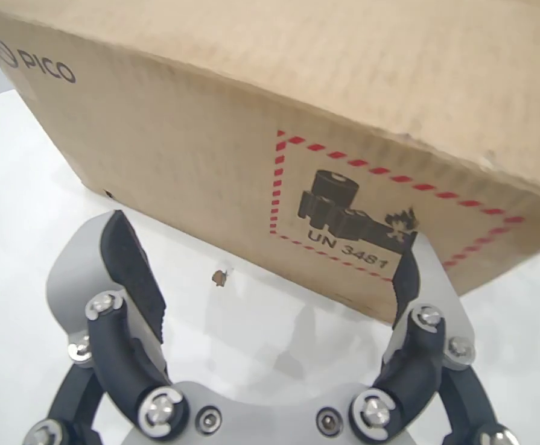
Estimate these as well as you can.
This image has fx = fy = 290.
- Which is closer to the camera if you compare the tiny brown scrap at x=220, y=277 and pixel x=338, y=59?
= pixel x=338, y=59
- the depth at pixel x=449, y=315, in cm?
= 8.5
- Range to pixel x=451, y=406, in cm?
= 7.9
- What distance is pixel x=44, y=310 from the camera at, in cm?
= 21.2
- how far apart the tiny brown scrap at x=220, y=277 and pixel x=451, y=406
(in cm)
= 17.5
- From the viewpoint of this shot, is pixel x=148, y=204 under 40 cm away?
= Yes.
